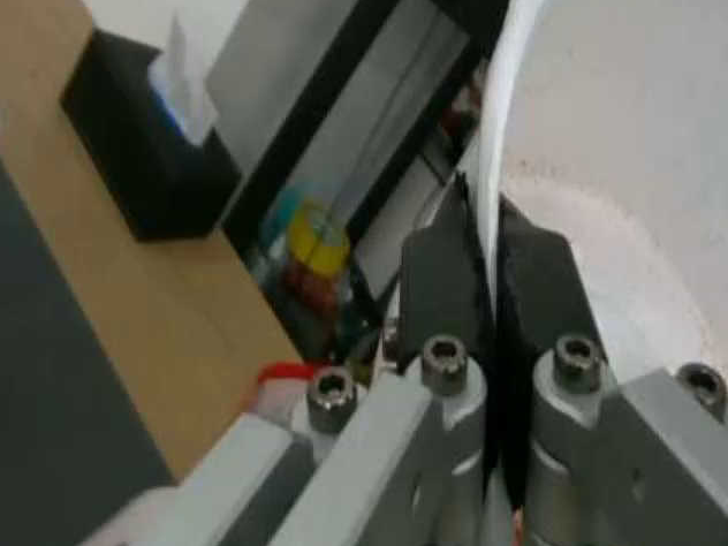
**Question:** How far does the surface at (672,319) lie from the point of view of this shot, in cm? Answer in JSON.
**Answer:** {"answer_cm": 20.8}

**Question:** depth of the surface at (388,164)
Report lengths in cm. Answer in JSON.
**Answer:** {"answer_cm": 144.6}

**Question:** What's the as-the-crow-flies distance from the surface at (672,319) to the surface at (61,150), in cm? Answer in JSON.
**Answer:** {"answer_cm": 74.5}

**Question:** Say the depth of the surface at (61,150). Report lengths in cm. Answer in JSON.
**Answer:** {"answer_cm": 74.3}

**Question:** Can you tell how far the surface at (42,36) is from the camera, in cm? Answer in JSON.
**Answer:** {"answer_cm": 84.0}

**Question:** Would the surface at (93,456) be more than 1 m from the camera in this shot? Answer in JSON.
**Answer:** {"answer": false}

